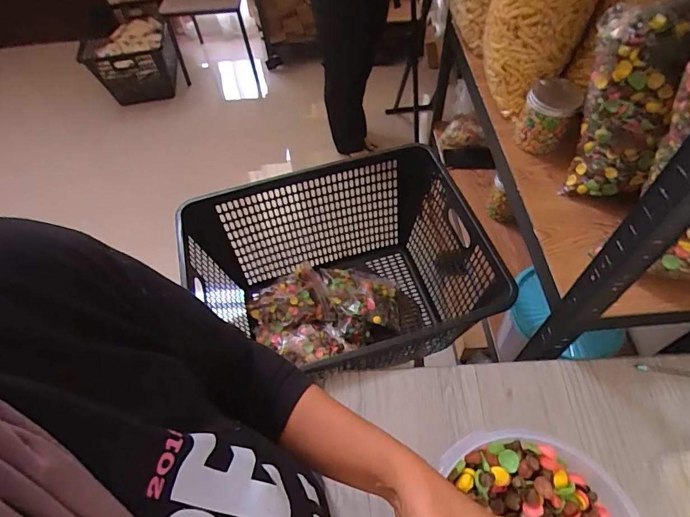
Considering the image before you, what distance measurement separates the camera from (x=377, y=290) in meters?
1.031

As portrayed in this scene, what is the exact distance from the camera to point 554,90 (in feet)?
2.460

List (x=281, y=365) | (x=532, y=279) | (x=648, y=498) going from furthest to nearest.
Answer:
(x=532, y=279)
(x=648, y=498)
(x=281, y=365)

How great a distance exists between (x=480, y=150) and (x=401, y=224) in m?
0.436

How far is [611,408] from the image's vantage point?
0.631 meters

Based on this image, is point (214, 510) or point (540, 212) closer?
point (214, 510)

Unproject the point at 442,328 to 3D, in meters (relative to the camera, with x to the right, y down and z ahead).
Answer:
(0.161, 0.115, 0.694)

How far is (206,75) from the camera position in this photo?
2.541 meters

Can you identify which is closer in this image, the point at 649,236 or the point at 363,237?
the point at 649,236

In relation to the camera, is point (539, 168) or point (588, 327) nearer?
point (588, 327)

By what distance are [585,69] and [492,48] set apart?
0.574 ft

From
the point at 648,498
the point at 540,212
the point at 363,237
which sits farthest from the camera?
the point at 363,237

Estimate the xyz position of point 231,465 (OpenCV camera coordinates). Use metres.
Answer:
(-0.066, 0.120, 0.244)

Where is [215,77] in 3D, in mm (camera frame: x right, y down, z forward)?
(-794, -1110, 2577)

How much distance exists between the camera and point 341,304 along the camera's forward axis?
1.007 meters

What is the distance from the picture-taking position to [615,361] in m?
0.669

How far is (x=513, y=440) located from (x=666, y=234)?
0.885ft

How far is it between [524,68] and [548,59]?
0.141ft

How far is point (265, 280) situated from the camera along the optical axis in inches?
42.50

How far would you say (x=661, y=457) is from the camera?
582mm

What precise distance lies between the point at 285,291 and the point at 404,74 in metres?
1.504

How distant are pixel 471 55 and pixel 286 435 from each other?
984 mm

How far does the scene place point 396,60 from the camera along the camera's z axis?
8.783 ft
